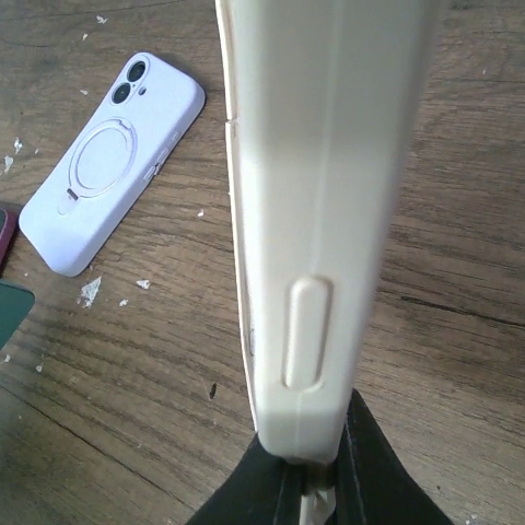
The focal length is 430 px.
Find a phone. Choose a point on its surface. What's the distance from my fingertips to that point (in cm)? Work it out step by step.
Where the fingertips would meet: at (317, 416), depth ≈ 9.5 cm
Phone: at (153, 101), depth ≈ 27.3 cm
Forward = object depth - fingertip depth = 27.3 - 9.5 = 17.8 cm
Right of the fingertips ≈ -10.3 cm
Down from the fingertips ≈ -13.8 cm
Distance = √(forward² + right² + down²) = √(17.8² + (-10.3)² + (-13.8)²) = 24.8 cm
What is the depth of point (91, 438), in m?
0.234
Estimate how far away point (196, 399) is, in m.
0.216
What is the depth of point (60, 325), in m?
0.268
